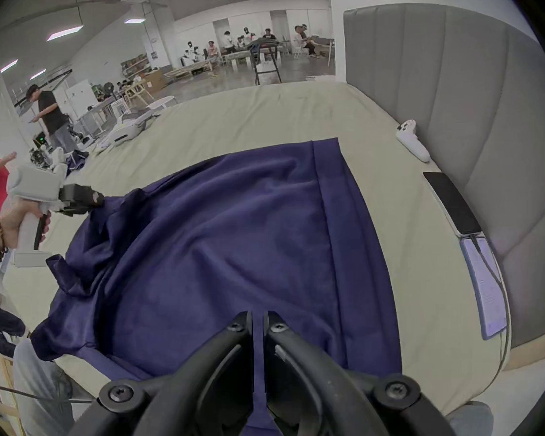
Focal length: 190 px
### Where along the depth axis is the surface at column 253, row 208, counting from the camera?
Estimated at 26.9 centimetres.

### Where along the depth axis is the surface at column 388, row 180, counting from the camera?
Estimated at 30.1 centimetres.

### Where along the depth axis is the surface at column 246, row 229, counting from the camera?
Estimated at 25.4 centimetres.

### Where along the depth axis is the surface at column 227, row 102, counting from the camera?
Estimated at 65.9 centimetres.

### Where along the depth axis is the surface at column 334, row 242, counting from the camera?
Estimated at 23.2 centimetres.

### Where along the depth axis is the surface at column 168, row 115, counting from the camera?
Estimated at 71.4 centimetres.

